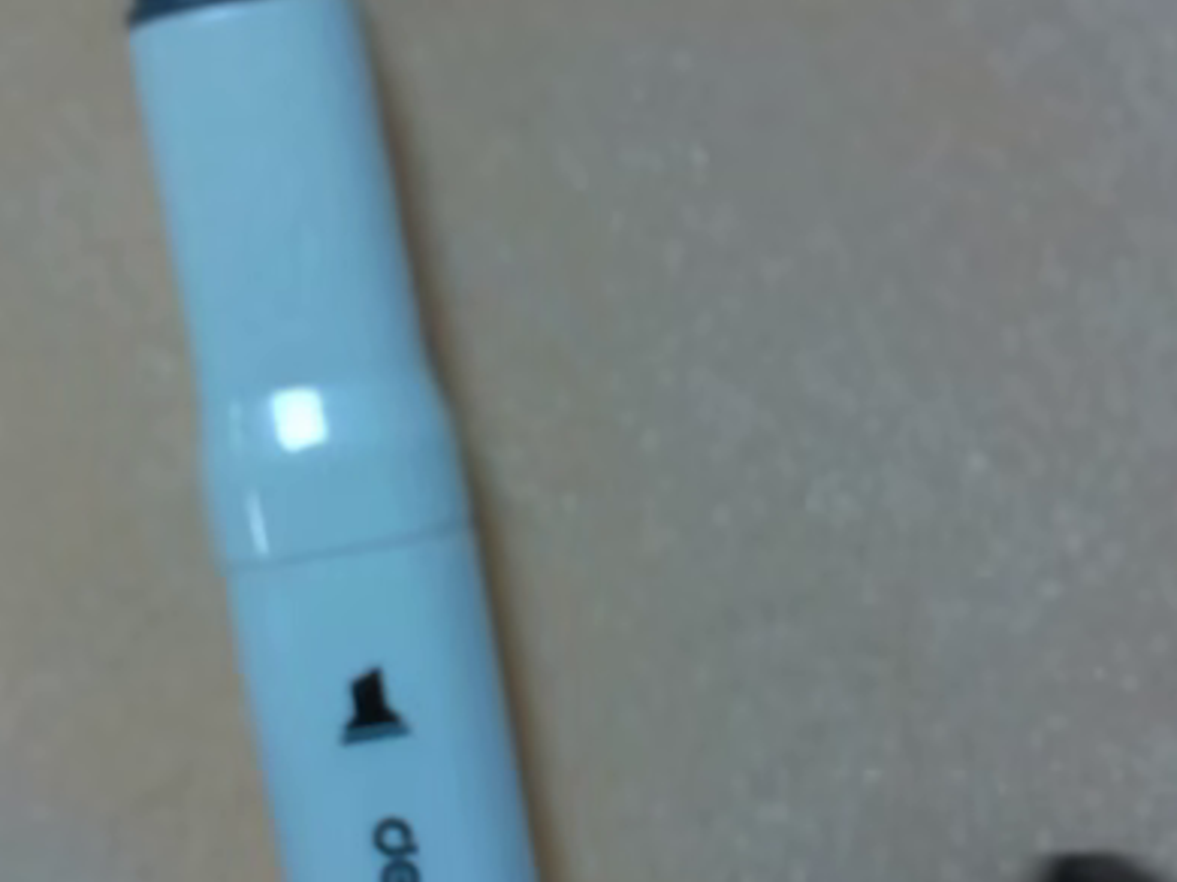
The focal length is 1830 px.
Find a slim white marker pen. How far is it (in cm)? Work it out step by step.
Position in the image: (336, 490)
Endpoints: (237, 620), (480, 571)
Span in pixels = √((480 − 237)² + (620 − 571)²) = 248 px
Actual span ≈ 1.4 cm
Distance = focal length × actual span / span in pixels = 1830 × 1.4 / 248 = 10.3 cm
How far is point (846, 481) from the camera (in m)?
0.117
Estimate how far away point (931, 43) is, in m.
0.113
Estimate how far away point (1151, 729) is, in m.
0.119
